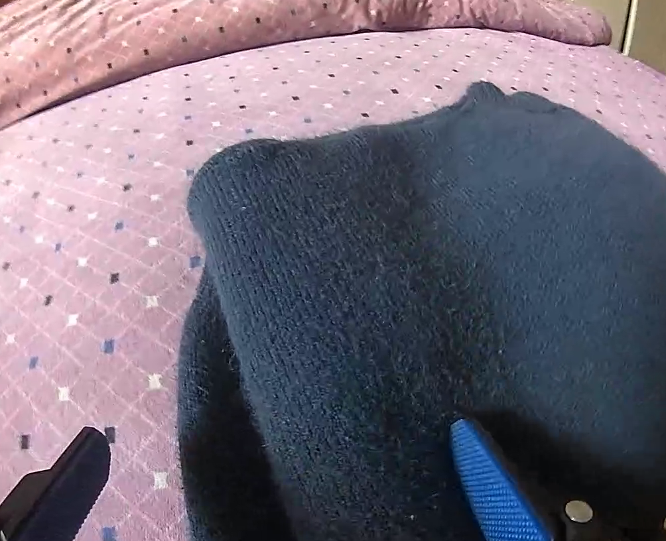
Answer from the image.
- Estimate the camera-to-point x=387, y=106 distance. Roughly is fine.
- Approximately 369 mm.
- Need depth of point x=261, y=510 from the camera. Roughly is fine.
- It's 98 mm away.
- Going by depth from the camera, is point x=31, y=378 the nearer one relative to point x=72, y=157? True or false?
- True
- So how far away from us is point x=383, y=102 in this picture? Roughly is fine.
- Somewhere near 375 mm.
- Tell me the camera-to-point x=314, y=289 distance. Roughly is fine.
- 115 mm from the camera.
